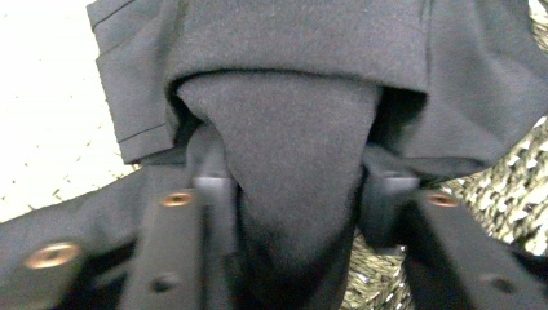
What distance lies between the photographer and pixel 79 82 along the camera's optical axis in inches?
6.22

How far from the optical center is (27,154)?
16.3cm

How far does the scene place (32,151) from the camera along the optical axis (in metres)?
0.163

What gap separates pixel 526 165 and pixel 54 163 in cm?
25.4

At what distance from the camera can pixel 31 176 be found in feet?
0.540

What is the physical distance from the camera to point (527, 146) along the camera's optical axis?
13.7 centimetres

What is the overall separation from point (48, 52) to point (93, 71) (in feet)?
0.090

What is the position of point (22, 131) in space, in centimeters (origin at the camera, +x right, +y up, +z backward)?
(-14.6, 1.4, -16.1)

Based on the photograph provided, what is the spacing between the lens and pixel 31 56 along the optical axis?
0.156 metres

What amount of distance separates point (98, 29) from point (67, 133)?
63mm

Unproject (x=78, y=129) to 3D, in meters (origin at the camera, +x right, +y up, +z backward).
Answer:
(-0.114, 0.015, -0.161)

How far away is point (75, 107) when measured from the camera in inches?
6.29

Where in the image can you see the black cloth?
[291,129]

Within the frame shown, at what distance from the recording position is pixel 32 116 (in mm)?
160

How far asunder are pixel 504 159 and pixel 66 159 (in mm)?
240
